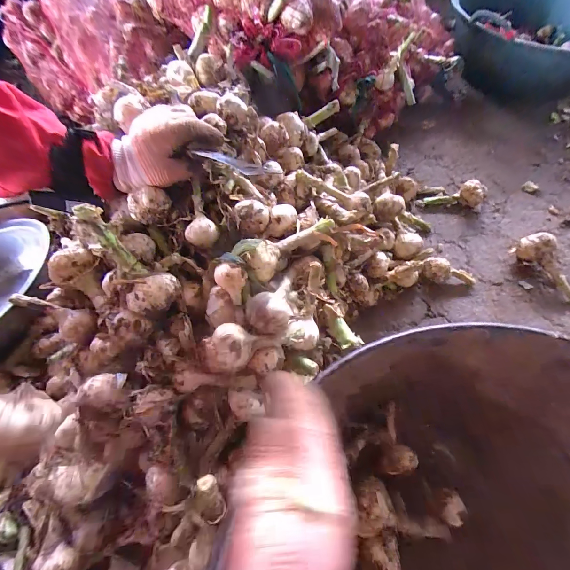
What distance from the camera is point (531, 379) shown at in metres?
0.409

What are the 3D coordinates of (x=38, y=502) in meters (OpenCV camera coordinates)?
(-0.351, 0.308, 0.442)

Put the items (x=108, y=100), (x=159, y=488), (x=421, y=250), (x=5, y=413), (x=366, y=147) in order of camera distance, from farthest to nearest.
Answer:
(x=366, y=147)
(x=421, y=250)
(x=108, y=100)
(x=159, y=488)
(x=5, y=413)

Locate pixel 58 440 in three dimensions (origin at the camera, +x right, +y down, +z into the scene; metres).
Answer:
(-0.334, 0.228, 0.453)

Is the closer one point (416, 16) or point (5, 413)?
point (5, 413)

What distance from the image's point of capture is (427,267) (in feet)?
1.912

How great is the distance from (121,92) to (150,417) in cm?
44.1

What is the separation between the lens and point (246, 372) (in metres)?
0.342

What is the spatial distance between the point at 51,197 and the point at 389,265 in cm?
52.6

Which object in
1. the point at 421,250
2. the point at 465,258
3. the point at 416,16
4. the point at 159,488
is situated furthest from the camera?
the point at 416,16

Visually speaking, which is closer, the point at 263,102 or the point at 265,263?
the point at 265,263

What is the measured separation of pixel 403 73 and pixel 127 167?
625 millimetres

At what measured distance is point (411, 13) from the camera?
768mm

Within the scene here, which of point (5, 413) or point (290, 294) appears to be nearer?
point (5, 413)

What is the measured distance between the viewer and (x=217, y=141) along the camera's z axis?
36.5cm

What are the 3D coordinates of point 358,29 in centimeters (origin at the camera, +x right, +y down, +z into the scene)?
(16.7, -58.1, 62.5)

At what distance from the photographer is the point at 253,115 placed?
0.417m

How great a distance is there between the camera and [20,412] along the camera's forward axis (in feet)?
0.883

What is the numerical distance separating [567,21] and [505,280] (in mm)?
1041

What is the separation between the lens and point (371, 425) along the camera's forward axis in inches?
17.79

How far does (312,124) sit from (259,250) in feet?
1.115

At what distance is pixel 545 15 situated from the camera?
125.3 centimetres

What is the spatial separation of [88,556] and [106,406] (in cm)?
22.9
